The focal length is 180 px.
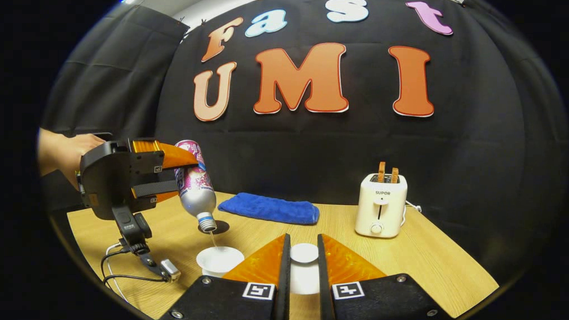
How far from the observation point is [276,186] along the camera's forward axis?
68.1 cm

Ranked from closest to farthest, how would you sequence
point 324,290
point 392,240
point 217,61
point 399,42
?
point 324,290
point 392,240
point 399,42
point 217,61

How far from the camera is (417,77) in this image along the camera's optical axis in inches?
15.24

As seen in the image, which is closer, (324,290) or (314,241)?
(324,290)

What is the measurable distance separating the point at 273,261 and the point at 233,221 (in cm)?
45.6

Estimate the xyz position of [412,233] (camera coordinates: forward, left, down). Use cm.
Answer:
(32.9, -31.8, 21.8)

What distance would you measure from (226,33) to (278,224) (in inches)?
44.85

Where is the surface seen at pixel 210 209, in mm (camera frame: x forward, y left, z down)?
(245, 113, 84)

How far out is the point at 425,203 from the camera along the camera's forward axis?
1.493 ft

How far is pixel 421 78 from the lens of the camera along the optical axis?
38.2cm

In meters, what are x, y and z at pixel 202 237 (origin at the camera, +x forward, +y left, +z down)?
(0.389, 0.217, 0.227)

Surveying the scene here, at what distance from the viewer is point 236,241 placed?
388 millimetres

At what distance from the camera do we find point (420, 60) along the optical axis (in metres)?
0.37

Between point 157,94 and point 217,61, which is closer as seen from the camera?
point 217,61

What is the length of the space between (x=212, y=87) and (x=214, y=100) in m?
0.09

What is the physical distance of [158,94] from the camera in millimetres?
960

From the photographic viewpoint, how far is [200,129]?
2.622 feet

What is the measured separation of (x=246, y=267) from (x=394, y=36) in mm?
776

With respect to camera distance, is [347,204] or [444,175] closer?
[444,175]

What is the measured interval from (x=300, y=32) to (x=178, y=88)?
809 millimetres

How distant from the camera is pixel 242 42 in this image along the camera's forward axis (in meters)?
0.69

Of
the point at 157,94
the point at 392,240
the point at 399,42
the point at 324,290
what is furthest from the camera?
the point at 157,94

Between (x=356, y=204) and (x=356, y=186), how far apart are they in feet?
0.28
